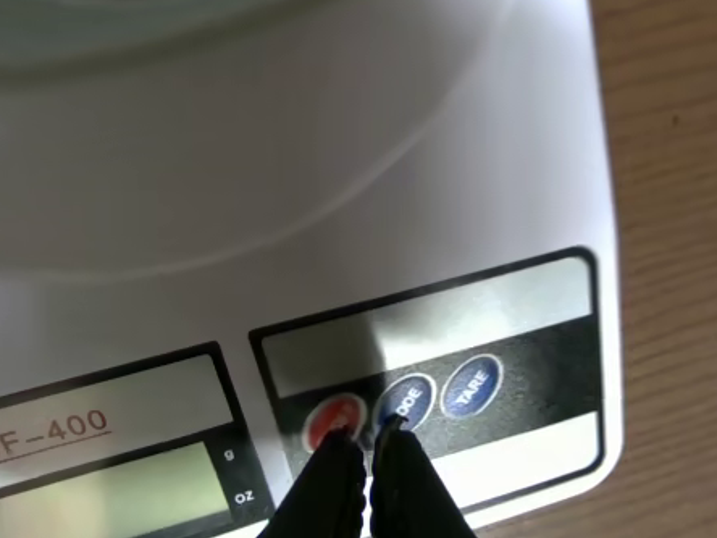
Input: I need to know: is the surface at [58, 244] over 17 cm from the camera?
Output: No
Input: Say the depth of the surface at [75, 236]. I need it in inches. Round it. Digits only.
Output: 3
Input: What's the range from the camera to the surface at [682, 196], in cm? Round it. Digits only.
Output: 12
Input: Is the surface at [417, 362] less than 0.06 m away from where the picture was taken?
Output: No
